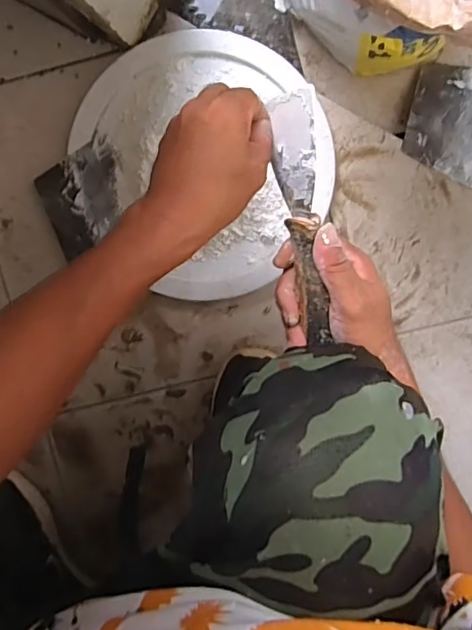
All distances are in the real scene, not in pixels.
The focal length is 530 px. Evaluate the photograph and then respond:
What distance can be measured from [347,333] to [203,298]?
26.9 centimetres

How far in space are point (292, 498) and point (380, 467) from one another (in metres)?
0.041

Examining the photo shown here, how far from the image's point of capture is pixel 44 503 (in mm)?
730

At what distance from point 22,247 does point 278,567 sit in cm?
52.6

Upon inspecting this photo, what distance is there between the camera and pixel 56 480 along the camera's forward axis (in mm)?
730

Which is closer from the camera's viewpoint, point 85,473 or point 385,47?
point 385,47

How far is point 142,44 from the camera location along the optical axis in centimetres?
56.5

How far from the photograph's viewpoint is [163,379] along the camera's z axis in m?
0.681

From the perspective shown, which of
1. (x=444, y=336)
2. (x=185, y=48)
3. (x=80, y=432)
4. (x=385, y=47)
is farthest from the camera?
(x=80, y=432)

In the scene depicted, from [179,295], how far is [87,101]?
0.249 m

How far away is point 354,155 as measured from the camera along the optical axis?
58.7 centimetres

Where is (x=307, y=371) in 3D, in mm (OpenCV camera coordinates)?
(37, 26, 275)

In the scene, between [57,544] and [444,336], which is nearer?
[444,336]

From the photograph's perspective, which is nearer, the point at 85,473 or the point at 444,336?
the point at 444,336

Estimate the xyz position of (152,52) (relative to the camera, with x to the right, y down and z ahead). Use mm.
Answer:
(-94, -302, 564)

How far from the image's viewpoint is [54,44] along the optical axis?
0.591 meters

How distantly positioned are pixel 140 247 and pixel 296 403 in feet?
0.475

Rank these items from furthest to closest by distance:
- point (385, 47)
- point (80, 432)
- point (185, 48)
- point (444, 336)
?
point (80, 432) → point (444, 336) → point (185, 48) → point (385, 47)

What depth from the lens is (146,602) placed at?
0.336m

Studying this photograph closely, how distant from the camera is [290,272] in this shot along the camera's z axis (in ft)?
1.358

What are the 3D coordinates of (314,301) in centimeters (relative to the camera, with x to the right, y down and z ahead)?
(6.0, -1.3, 39.9)

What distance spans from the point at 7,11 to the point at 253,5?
0.300m

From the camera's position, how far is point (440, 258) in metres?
0.613
